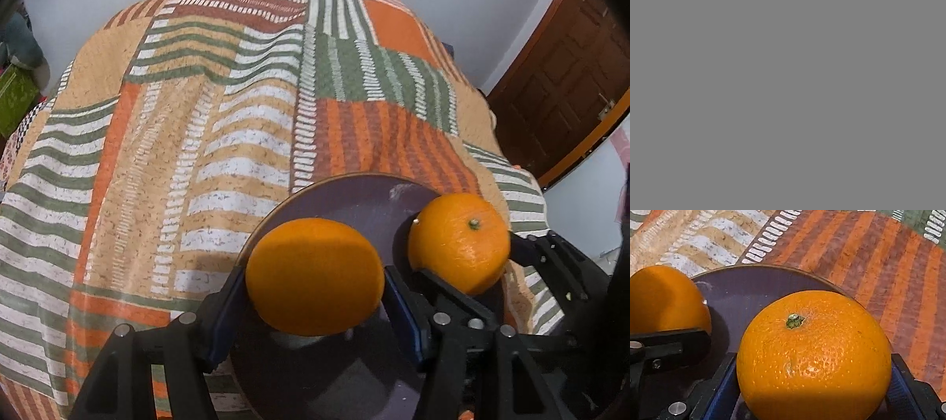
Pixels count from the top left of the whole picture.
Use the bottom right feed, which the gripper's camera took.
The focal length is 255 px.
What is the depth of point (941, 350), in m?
0.144
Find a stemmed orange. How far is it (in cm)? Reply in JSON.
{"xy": [814, 364], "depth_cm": 8.5}
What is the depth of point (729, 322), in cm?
15.9
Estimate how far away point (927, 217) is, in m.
0.213
